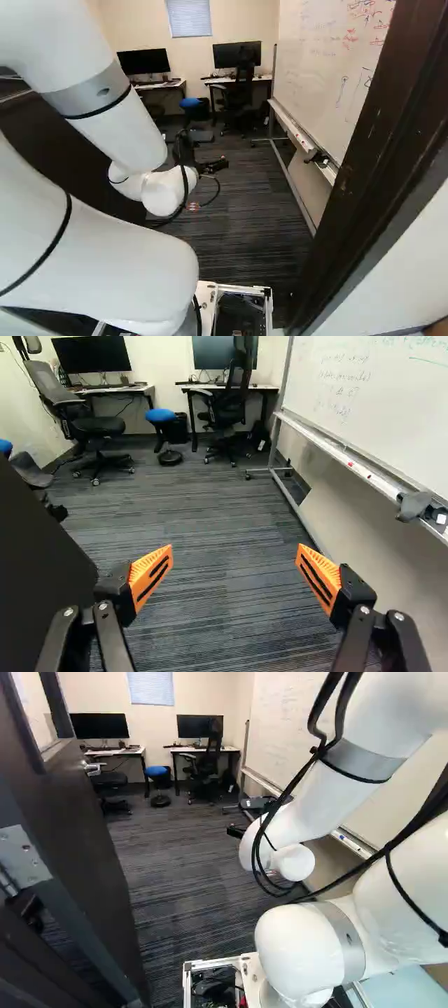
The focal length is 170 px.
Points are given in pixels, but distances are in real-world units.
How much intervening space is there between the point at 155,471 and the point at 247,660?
199.6cm

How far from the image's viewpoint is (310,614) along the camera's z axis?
0.89 metres

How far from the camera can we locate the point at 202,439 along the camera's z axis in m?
2.87

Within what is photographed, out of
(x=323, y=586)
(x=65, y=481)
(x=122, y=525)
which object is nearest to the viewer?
(x=323, y=586)

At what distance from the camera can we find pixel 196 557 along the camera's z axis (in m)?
1.15

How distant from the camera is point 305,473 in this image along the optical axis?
1.69 m

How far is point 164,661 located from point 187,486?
143.7 cm

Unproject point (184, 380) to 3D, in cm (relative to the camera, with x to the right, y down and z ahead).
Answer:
(-64.9, -189.2, 238.7)

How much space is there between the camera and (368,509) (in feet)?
2.77

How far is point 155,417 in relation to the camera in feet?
5.80

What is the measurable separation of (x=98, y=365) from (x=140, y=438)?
102.8cm

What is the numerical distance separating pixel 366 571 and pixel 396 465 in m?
0.56

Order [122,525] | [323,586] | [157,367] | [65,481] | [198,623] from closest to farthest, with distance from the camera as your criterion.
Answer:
[323,586] → [198,623] → [122,525] → [65,481] → [157,367]

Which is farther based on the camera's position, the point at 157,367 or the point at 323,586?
the point at 157,367

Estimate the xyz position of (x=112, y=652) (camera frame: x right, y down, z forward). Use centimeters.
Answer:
(-5.7, 6.8, 7.7)

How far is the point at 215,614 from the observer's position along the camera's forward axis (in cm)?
88.4

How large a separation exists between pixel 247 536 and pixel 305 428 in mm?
852

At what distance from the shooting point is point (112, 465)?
2.02 metres

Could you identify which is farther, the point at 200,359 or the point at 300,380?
the point at 200,359

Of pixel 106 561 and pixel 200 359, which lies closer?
pixel 106 561

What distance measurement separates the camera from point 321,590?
5.23 inches

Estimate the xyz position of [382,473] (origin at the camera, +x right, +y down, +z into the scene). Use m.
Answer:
(0.593, -0.143, 0.635)

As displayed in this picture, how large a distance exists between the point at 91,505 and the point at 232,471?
1.49 metres
